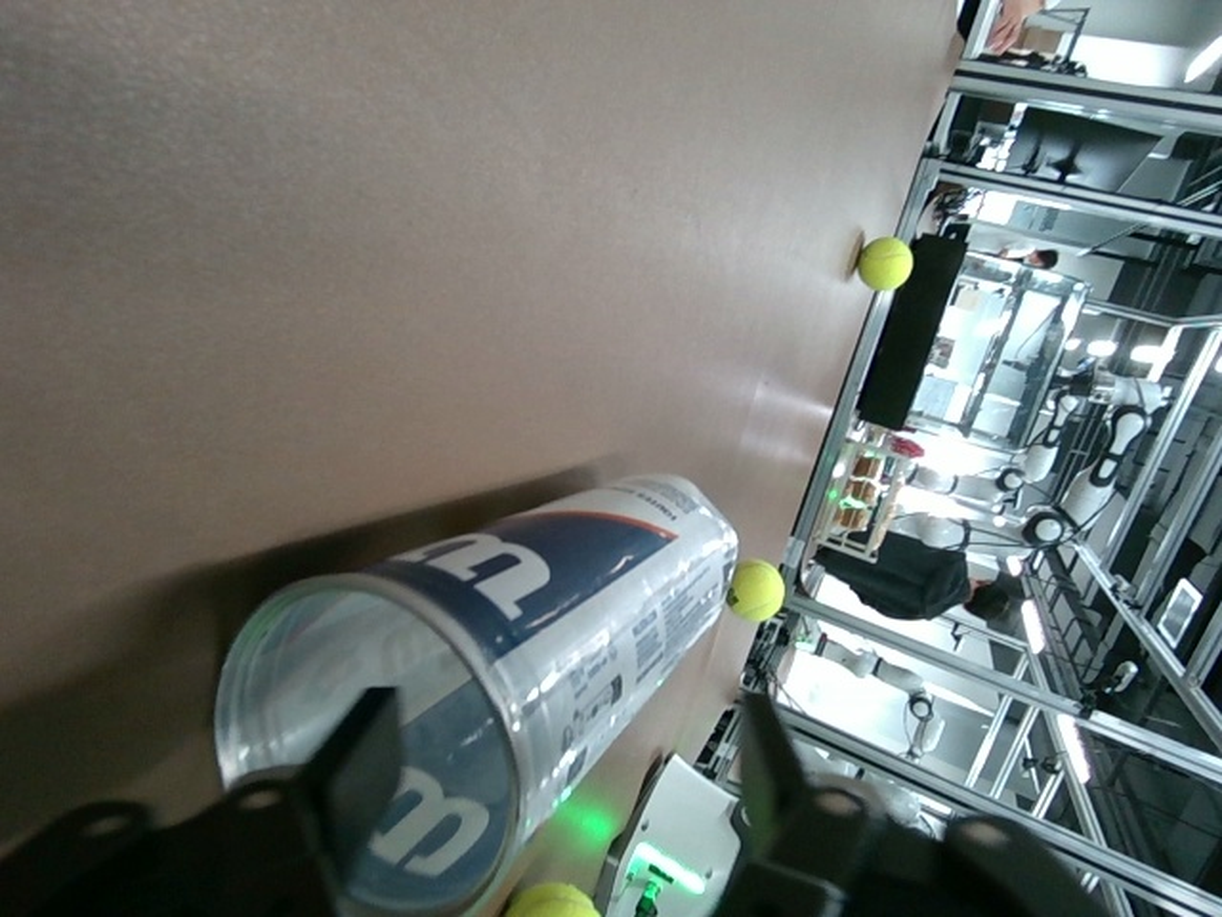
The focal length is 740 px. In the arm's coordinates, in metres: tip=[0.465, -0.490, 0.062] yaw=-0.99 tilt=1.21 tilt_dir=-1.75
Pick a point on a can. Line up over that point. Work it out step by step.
Can: pixel (554, 612)
Spot straight below the gripper: (469, 696)
Offset right in the picture ~ 0.024 m
Offset up in the picture ~ 0.009 m
Picture right, in the arm's axes = (cos(yaw), sin(yaw)) = (cos(-0.99), sin(-0.99)) = (0.549, -0.836)
Picture up, in the arm's axes = (-sin(yaw), cos(yaw)) = (0.836, 0.549)
Move = offset right * picture right + offset up * picture up = 0.024 * (0.549, -0.836) + 0.009 * (0.836, 0.549) = (0.021, -0.015) m
Goal = tip + move = (0.465, -0.490) + (0.021, -0.015) = (0.486, -0.505) m
Distance to move = sqrt(0.021**2 + (-0.015)**2) = 0.026 m
Lined up to begin with (within 0.02 m)? 0.026 >= 0.02, so no
